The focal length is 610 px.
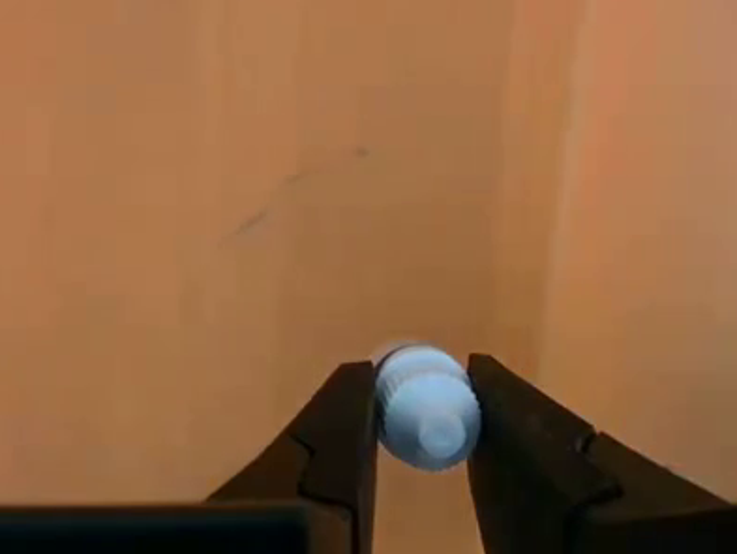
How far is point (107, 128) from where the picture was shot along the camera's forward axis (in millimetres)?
138

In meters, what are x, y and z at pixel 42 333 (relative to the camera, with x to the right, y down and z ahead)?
(-0.076, 0.013, 0.138)

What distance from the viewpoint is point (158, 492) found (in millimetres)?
137

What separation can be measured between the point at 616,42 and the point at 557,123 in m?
0.022

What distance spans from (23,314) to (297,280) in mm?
65

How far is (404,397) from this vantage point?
0.088 meters

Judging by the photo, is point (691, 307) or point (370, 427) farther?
point (691, 307)

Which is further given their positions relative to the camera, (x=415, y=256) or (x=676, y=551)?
(x=415, y=256)

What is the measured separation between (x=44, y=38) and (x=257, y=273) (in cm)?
7.5

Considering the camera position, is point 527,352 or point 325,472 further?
point 527,352

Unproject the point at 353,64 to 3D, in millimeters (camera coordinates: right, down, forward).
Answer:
(-3, -48, 136)

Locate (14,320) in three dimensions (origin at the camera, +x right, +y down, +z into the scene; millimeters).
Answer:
(-83, 10, 139)

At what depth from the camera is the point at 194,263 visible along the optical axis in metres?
0.137

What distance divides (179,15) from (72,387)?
0.293 feet

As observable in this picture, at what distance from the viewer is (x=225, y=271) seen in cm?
13.7

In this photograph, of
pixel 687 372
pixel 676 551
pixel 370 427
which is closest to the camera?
pixel 676 551

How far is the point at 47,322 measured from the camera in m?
0.138

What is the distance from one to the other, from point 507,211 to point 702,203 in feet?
0.142

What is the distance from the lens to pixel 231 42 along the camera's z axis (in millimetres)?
137

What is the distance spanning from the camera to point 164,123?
13.8cm

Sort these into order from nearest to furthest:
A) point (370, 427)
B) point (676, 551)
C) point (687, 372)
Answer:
point (676, 551)
point (370, 427)
point (687, 372)

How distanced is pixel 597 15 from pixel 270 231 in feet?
0.288

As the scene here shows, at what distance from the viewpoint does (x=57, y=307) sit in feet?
0.454
